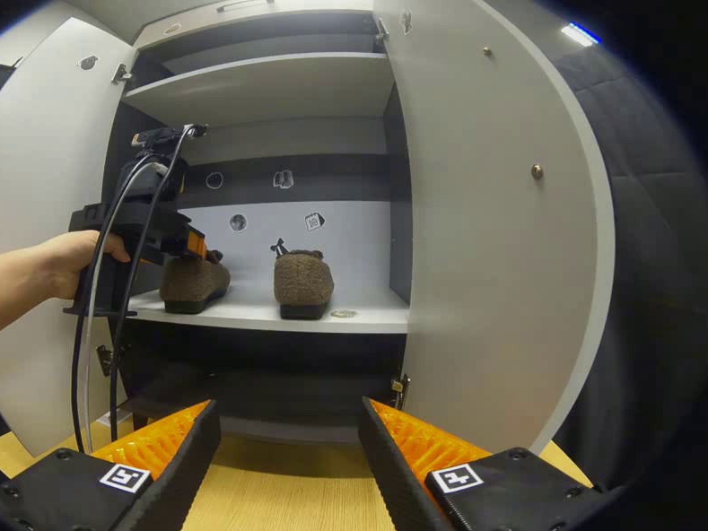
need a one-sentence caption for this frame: A hand-held gripper reaches into an open cabinet holding a pair of brown shoes.
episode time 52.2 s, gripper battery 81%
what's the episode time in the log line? 52.2 s
Which is farther from the spot the photo was taken from, the shoe cabinet at <272, 82> or the surface at <80, 405>? the shoe cabinet at <272, 82>
What's the z-distance of the surface at <137, 476> from the camera? approximately 0.043 meters
Of the surface at <221, 97> and the surface at <503, 266>, which sits deeper in the scene? the surface at <221, 97>
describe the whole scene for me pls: A cabinet with its light doors swung open stands behind a wood-look surface, with two brown shoes on one of its shelves. A hand on the left holds a black device with cables and orange fingers near the left shoe. The camera's own gripper, with orange fingers and square markers, shows at the bottom.
